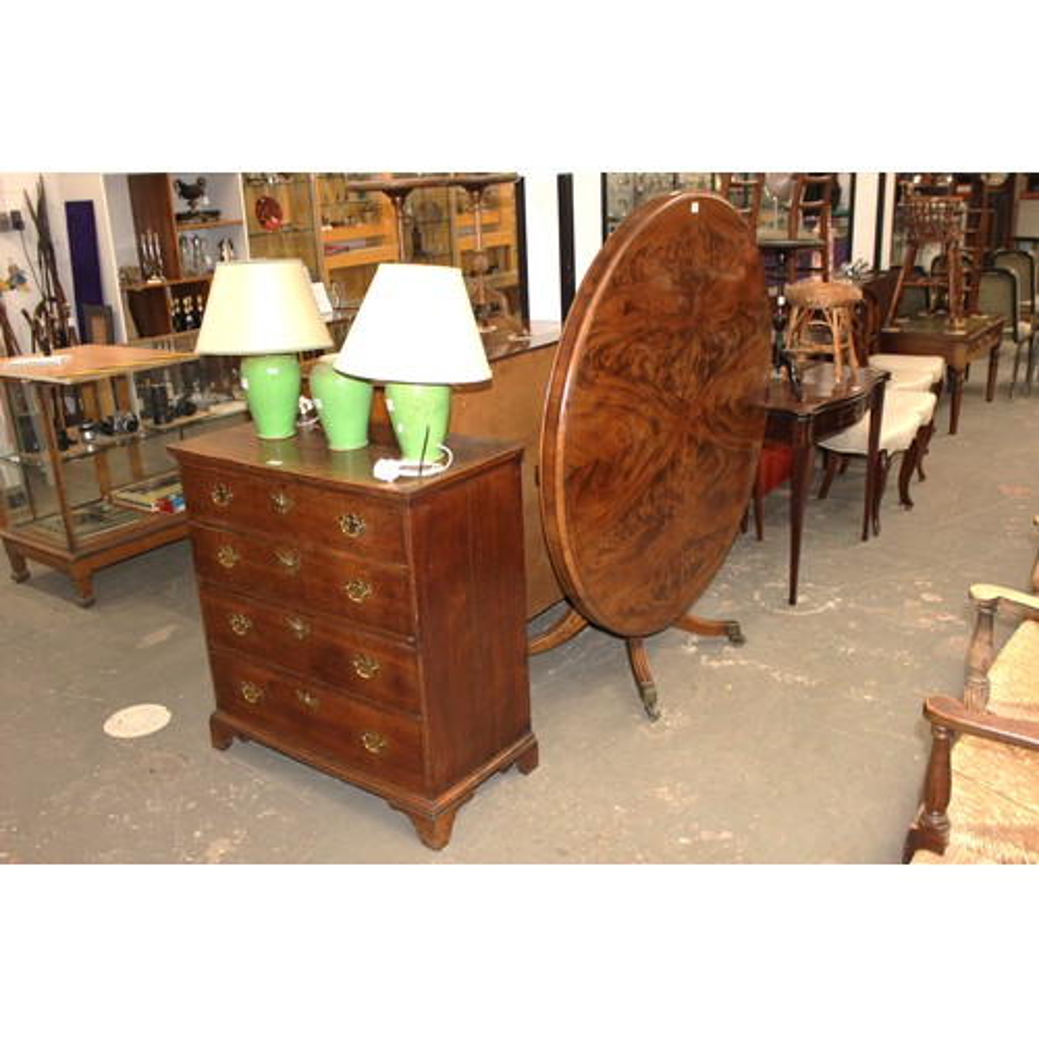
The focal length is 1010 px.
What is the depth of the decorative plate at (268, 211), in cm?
604.9
